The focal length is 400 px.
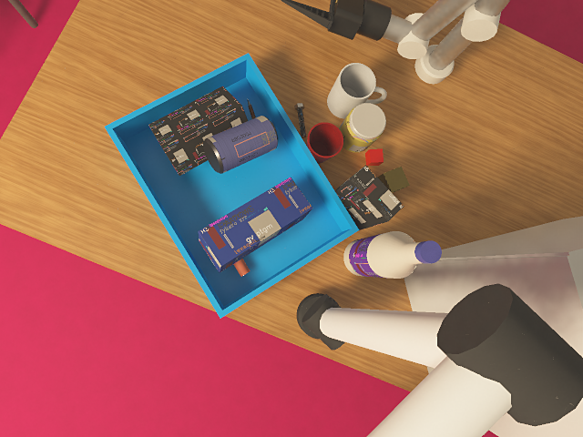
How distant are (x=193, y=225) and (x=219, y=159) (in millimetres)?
173

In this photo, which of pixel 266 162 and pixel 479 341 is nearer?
pixel 479 341

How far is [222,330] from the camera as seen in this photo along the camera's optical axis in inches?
56.83

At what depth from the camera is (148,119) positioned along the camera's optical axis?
0.759 metres

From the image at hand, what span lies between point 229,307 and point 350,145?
0.397 metres

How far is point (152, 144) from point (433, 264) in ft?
1.895

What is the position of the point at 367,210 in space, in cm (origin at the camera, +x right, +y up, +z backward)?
(13.4, 1.4, -70.1)

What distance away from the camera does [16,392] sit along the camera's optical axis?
52.45 inches

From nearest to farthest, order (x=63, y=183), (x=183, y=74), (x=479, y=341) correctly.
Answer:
(x=479, y=341), (x=63, y=183), (x=183, y=74)

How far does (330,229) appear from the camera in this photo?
0.816 meters

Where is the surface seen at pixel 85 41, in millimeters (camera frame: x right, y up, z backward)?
(-415, 356, -801)

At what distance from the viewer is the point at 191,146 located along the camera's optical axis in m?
0.709

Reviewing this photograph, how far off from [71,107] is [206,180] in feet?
0.977

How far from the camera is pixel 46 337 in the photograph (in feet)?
4.477

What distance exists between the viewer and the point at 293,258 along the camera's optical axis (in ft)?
2.623

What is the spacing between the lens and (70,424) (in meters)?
1.342

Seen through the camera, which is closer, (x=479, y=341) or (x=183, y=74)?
(x=479, y=341)

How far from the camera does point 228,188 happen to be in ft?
2.623

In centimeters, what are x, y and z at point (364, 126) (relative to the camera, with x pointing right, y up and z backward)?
(13.9, 17.5, -75.4)

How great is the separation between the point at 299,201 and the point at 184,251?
0.224 m

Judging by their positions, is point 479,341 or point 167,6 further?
point 167,6

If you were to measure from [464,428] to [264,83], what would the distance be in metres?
0.659

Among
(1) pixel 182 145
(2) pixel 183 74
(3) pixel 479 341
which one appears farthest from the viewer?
(2) pixel 183 74
